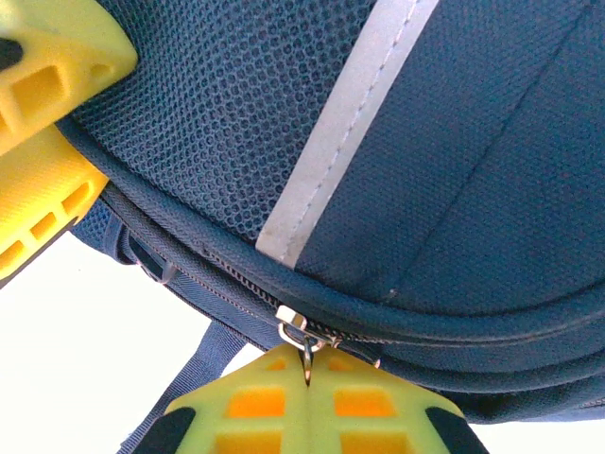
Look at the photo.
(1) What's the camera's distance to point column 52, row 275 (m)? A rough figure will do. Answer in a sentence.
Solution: Judging by eye, point column 52, row 275 is 0.23 meters from the camera.
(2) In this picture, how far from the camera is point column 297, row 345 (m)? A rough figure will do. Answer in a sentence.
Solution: The range from the camera to point column 297, row 345 is 0.09 meters.
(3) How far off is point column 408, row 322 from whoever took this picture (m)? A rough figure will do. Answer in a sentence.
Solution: The z-distance from the camera to point column 408, row 322 is 0.08 meters.
